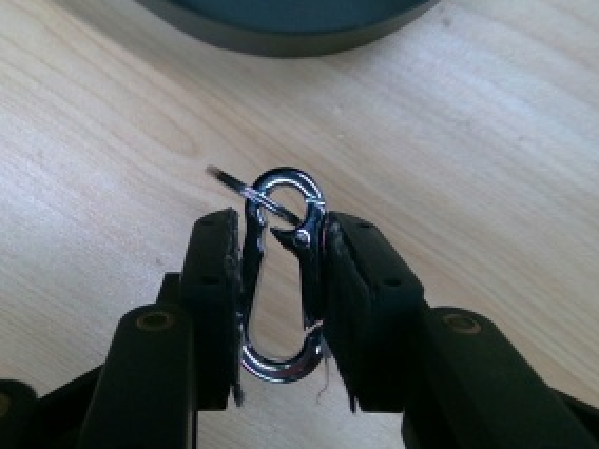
| small polished-metal carabiner clip pixel | (279, 277) |
| depth reading for pixel (275, 397) | 0.170 m |
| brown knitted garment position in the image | no brown knitted garment in this image |
